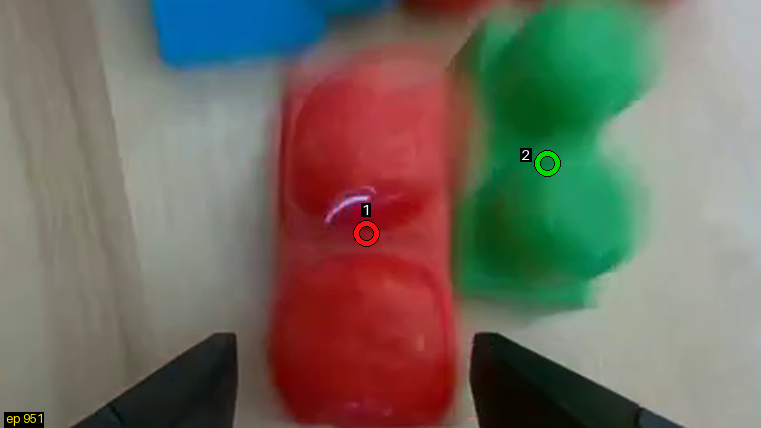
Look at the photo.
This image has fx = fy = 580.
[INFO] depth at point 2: 10.5 centimetres
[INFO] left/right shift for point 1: right: 0.2 centimetres
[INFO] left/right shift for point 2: right: 3.5 centimetres
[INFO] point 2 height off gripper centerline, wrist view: up: 3.4 centimetres
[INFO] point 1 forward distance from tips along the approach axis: 0.5 centimetres
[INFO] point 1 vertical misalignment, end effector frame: up: 2.2 centimetres
